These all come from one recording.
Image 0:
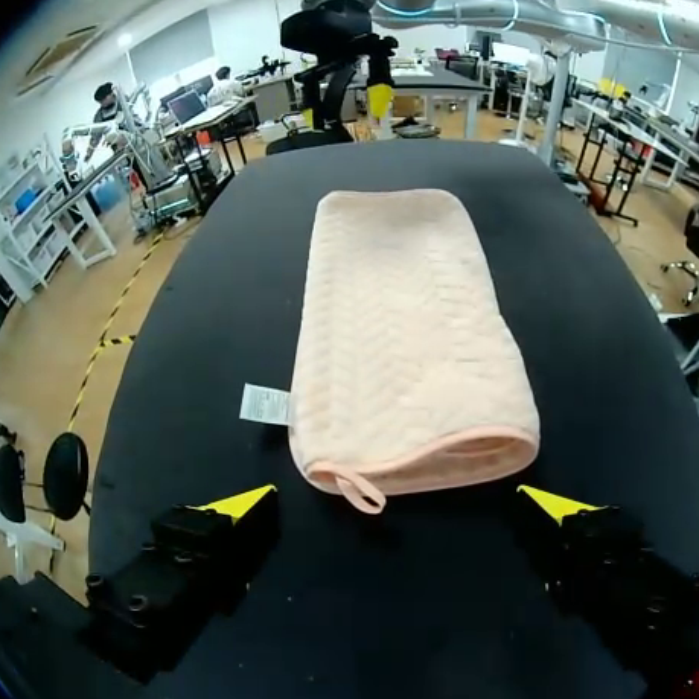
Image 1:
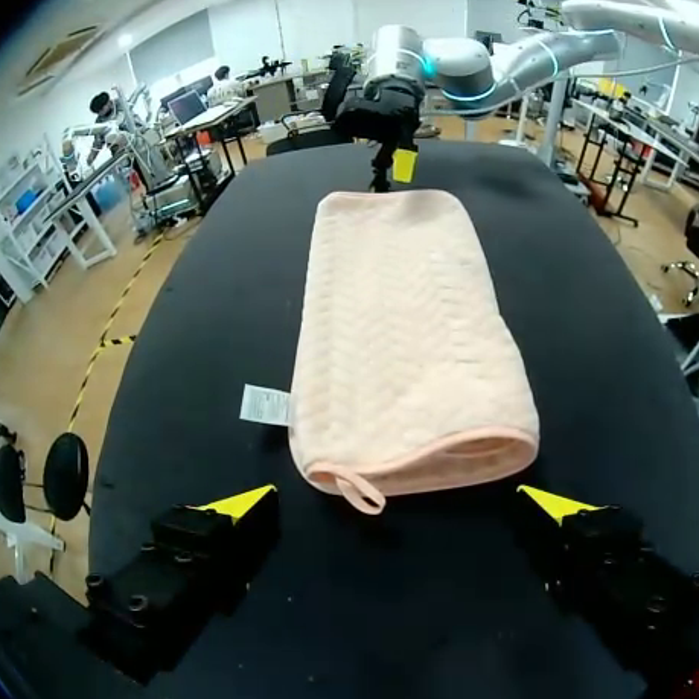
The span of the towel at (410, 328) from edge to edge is 17.3 cm.
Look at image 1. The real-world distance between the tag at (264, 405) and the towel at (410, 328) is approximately 13.2 cm.
